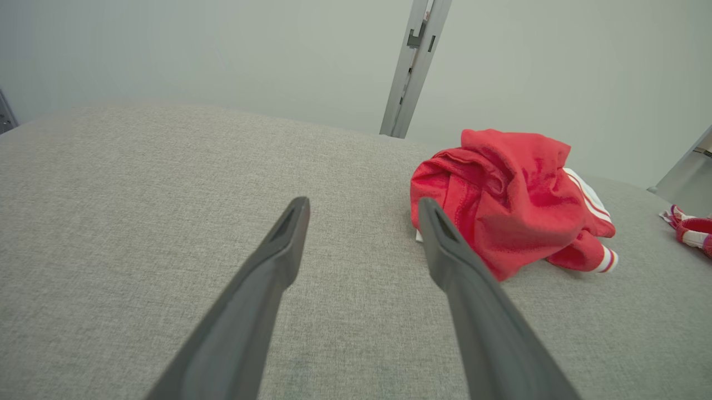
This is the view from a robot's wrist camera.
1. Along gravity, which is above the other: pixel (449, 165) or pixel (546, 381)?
pixel (546, 381)
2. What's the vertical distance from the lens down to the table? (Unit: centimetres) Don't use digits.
seventeen centimetres
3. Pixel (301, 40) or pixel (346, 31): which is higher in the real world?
pixel (346, 31)
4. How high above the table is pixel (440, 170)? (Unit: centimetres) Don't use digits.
six centimetres
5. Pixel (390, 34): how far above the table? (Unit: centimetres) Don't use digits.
nine centimetres
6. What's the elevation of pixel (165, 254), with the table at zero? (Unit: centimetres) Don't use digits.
zero centimetres
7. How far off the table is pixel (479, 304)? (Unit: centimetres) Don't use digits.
twelve centimetres
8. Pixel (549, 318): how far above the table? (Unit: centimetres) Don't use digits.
zero centimetres
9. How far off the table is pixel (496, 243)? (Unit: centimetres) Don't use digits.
four centimetres
